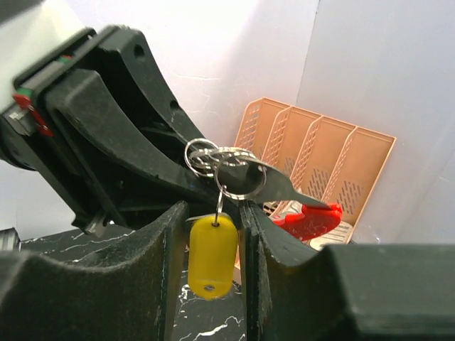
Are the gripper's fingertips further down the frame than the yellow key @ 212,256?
no

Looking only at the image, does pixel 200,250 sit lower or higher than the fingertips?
lower

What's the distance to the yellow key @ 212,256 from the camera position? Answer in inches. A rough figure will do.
~5 inches

